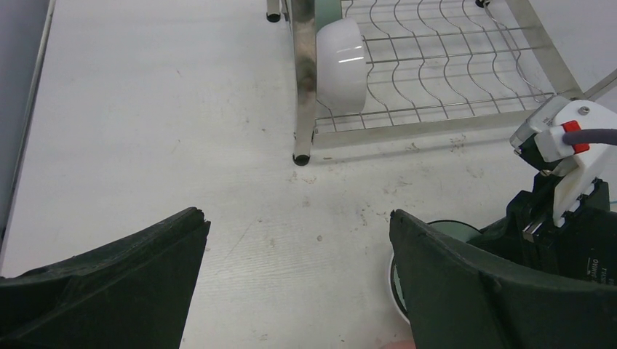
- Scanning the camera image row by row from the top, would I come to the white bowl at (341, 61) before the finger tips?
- Yes.
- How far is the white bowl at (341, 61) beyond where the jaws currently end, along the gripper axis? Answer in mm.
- Around 224 mm forward.
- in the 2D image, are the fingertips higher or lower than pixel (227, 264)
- In the 2D image, the fingertips appear higher than pixel (227, 264).
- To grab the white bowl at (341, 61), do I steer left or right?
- Right, judging by the image.
